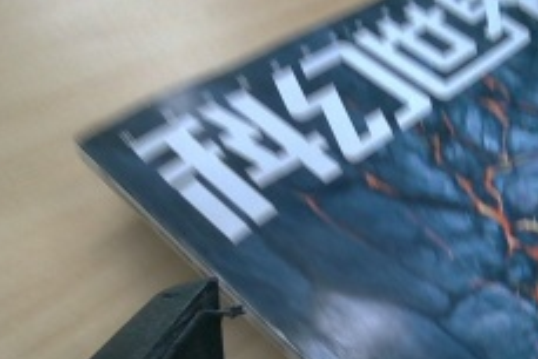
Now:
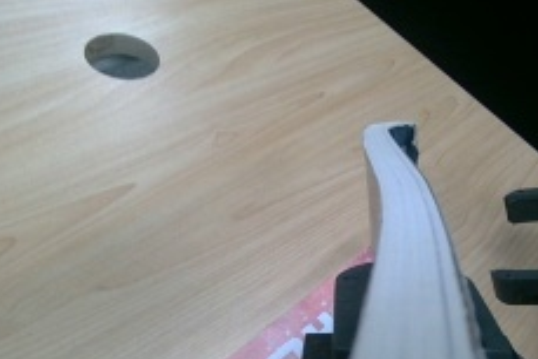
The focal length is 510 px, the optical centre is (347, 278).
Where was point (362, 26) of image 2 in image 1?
out of view
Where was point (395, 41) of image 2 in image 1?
out of view
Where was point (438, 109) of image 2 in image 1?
out of view
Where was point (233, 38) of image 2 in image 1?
out of view
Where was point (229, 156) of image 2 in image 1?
out of view
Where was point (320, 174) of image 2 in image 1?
out of view
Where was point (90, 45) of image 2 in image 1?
out of view
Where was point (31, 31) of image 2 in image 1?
out of view
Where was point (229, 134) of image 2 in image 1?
out of view
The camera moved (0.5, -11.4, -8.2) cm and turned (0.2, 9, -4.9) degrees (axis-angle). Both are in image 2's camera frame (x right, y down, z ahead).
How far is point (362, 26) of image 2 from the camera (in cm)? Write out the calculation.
In image 1: out of view, so can't triangulate
Estimated depth ≈ 48.5 cm
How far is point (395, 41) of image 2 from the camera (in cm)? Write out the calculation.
In image 1: out of view, so can't triangulate
Estimated depth ≈ 49.1 cm
